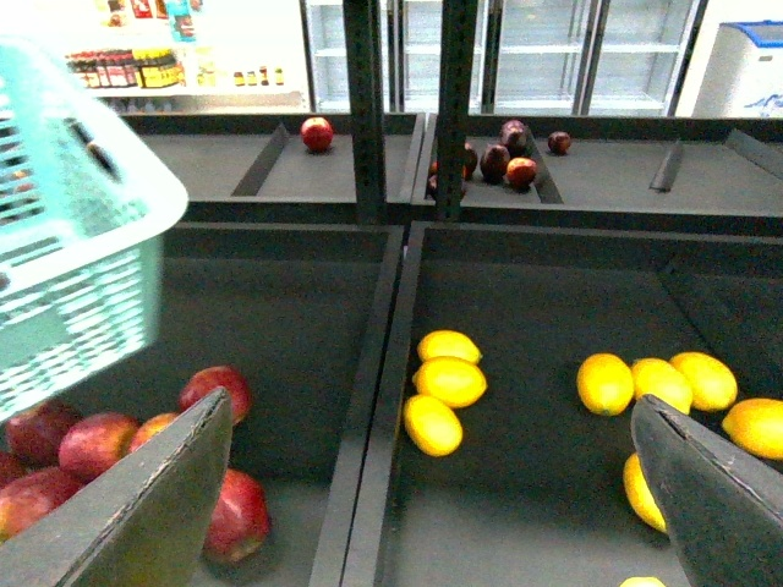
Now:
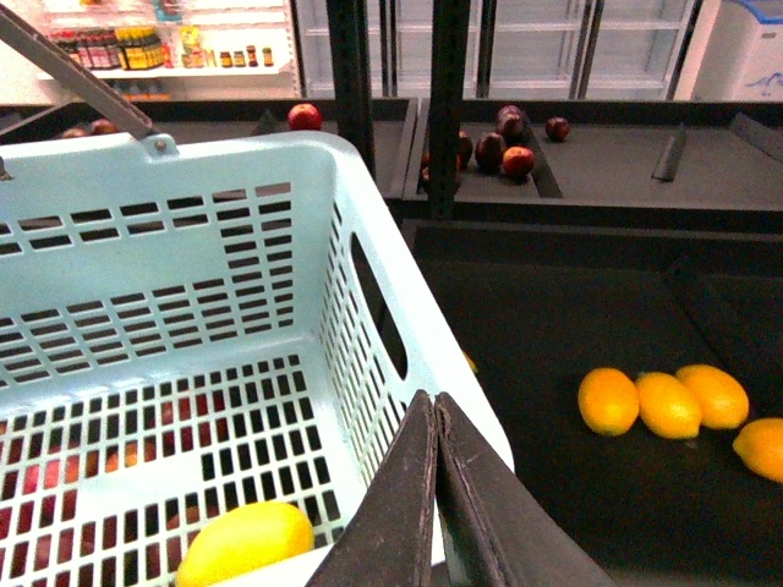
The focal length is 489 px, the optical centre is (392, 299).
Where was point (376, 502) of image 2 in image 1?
on the gripper
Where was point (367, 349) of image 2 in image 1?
moved
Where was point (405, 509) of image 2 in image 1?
on the gripper
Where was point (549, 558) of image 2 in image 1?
on the gripper
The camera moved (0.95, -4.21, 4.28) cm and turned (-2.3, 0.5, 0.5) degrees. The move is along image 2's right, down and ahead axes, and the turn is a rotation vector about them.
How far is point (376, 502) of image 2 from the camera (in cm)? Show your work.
Match in image 1: it moves with the camera, so can't triangulate
Estimated depth ≈ 6.8 cm
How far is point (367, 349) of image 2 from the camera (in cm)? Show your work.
Match in image 1: it moved, so can't triangulate
Estimated depth ≈ 29.2 cm
